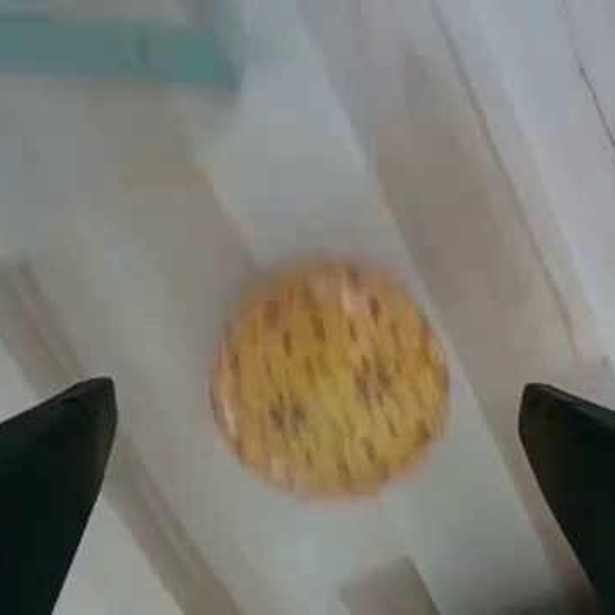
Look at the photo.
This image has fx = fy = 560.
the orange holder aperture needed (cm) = 6
